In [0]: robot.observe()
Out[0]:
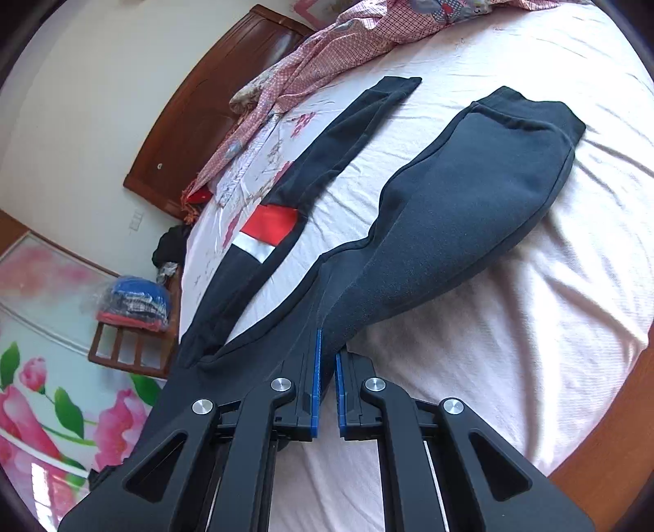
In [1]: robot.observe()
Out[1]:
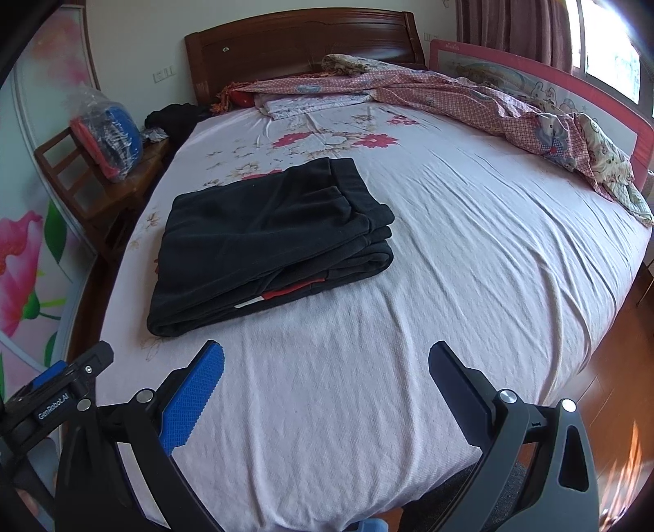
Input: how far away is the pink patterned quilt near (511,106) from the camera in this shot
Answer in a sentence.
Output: In this image, the depth of the pink patterned quilt near (511,106) is roughly 511 mm.
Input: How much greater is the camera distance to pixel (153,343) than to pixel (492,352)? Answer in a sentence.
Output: Seen from the camera, pixel (153,343) lies further off than pixel (492,352) by about 37 mm.
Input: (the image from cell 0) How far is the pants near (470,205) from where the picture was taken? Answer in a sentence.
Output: The picture puts the pants near (470,205) at a depth of 131 mm.
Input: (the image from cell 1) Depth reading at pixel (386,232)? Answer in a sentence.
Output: From where the picture was taken, pixel (386,232) is about 269 mm away.
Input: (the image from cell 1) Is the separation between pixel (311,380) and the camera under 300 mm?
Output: Yep
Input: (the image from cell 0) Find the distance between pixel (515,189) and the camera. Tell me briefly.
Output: Pixel (515,189) appears at a camera distance of 124 mm.
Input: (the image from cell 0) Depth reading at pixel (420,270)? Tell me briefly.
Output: The distance between the lens and pixel (420,270) is 128 mm.
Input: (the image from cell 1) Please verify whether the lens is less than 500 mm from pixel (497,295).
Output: Yep
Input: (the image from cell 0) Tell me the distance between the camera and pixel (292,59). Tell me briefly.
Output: Pixel (292,59) is at a depth of 676 mm.
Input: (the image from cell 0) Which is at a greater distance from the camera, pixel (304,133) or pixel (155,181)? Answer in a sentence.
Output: From the camera's viewpoint, the farther of pixel (304,133) and pixel (155,181) is pixel (155,181).
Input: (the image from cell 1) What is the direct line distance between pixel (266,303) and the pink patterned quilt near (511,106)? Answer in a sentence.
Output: The vector from pixel (266,303) to the pink patterned quilt near (511,106) has a length of 906 mm.
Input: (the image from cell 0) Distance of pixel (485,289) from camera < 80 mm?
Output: Nope
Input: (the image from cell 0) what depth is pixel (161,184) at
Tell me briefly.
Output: From the lens, pixel (161,184) is about 1445 mm away.
